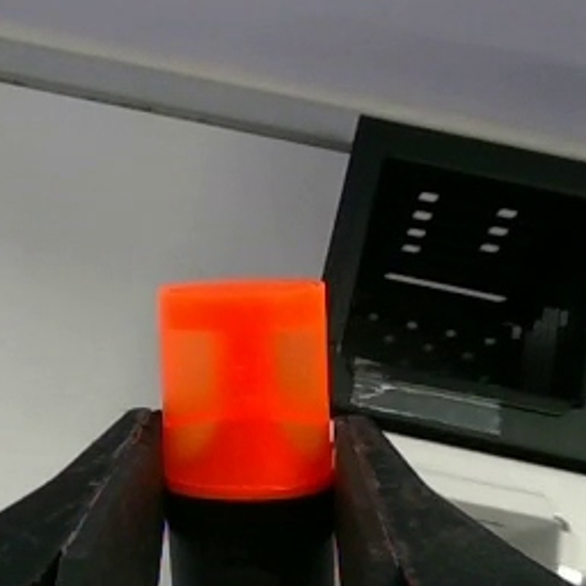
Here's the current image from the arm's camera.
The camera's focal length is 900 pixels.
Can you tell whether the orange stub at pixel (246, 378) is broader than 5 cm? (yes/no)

no

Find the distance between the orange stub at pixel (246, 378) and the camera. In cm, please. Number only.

12.8

